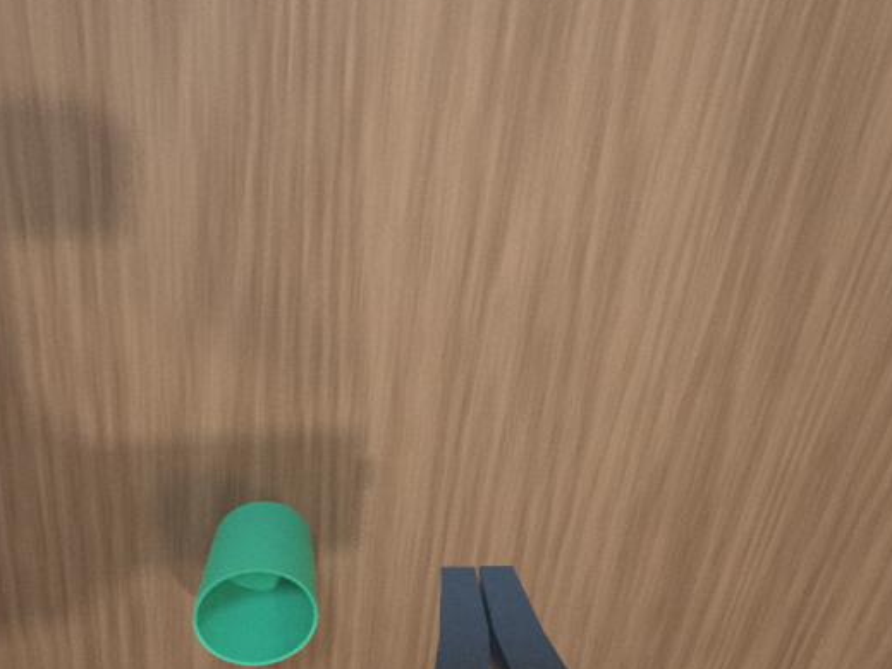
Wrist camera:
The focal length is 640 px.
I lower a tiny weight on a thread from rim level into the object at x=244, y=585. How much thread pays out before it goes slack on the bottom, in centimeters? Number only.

3

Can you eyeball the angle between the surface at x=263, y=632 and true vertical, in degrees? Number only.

2

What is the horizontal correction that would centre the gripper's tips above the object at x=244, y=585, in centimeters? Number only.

7

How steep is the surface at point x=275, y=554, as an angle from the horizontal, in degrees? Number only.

88

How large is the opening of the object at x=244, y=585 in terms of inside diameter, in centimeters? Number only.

4

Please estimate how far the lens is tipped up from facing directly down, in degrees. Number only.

23

